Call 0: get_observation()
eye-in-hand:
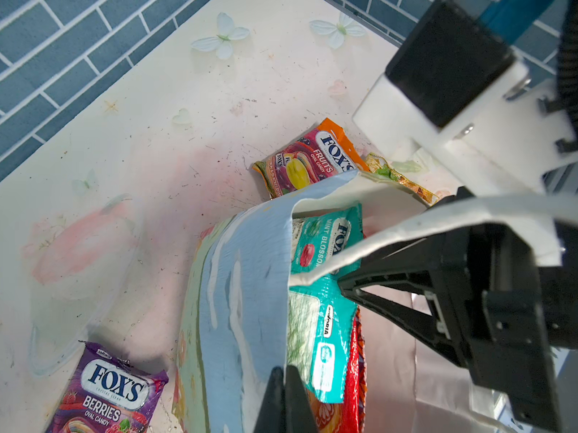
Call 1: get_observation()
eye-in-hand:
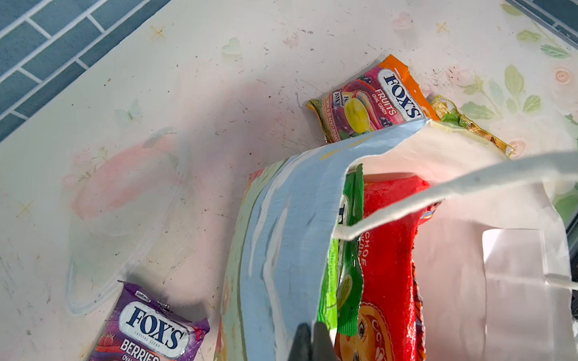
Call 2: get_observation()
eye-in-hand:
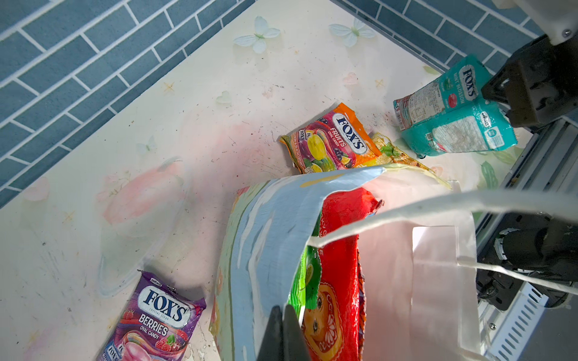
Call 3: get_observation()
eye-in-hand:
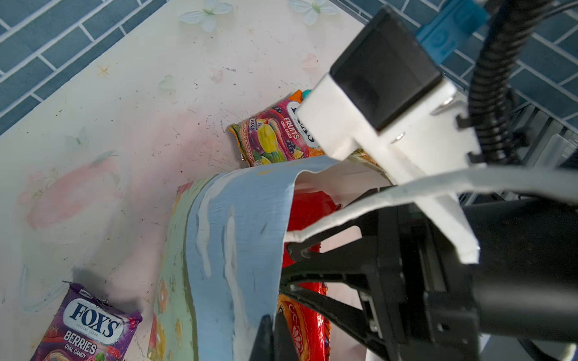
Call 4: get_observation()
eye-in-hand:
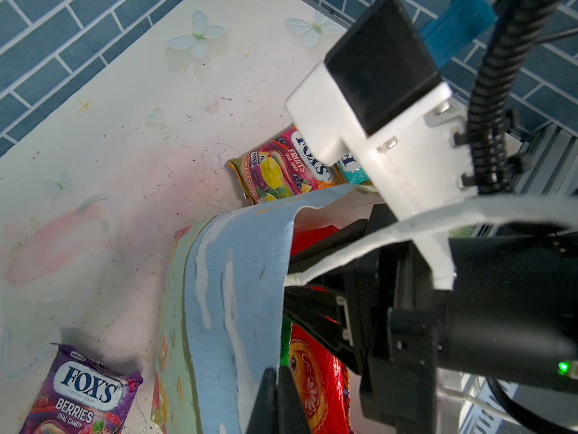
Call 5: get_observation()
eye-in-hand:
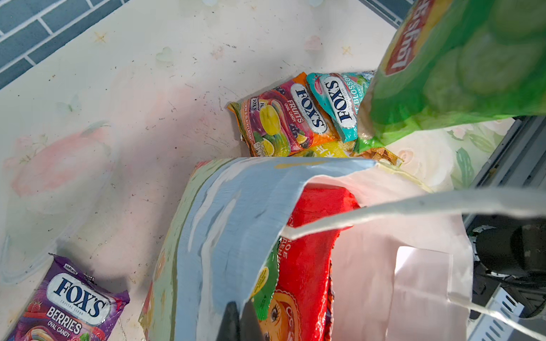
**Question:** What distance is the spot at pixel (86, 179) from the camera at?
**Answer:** Approx. 35.1 centimeters

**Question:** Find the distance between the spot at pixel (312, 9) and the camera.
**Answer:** Approx. 51.6 centimeters

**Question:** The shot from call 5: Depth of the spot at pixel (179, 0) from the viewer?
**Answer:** Approx. 46.8 centimeters

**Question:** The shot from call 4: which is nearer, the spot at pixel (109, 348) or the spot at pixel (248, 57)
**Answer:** The spot at pixel (109, 348)

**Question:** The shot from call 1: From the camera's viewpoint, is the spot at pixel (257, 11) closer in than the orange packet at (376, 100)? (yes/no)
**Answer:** No

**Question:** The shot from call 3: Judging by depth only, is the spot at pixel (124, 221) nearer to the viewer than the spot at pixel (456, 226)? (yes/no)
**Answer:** No

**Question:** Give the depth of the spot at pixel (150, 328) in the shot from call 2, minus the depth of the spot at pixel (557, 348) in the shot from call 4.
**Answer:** 23.8 centimeters

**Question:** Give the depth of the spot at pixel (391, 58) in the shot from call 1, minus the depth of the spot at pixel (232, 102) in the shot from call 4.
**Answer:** -6.5 centimeters

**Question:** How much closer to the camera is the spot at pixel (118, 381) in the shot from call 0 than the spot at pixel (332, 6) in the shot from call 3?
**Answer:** 21.9 centimeters

